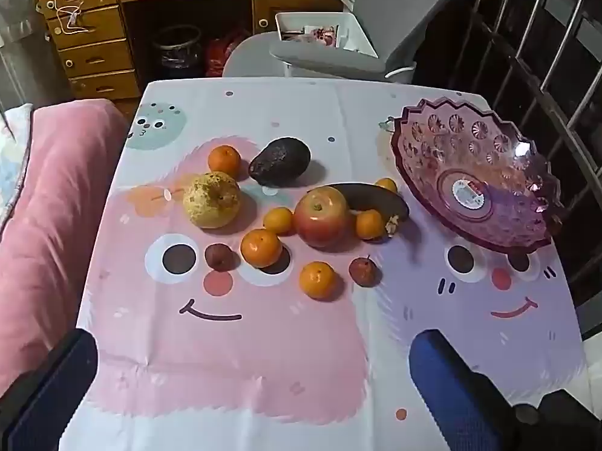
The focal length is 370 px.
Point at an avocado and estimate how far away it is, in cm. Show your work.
Pixel: (286, 156)
Edges: (260, 183), (302, 142)
Span in the image = sqrt((302 - 260)^2 + (183 - 142)^2) = 59 px
Physical span: about 7.7 cm
Distance = focal length * physical span / span in the image = 370 * 7.7 / 59 = 48.3 cm
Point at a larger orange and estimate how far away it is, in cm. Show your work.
Pixel: (259, 246)
Edges: (246, 233), (275, 262)
Span in the image = sqrt((275 - 246)^2 + (262 - 233)^2) = 41 px
Physical span: about 4.5 cm
Distance = focal length * physical span / span in the image = 370 * 4.5 / 41 = 40.6 cm
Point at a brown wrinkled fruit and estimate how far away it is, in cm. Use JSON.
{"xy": [363, 271], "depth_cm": 39.9}
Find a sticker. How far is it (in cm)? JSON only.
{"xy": [467, 192], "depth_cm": 47.3}
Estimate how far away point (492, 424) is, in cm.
6.4
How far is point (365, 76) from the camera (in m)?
0.651
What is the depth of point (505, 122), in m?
0.471
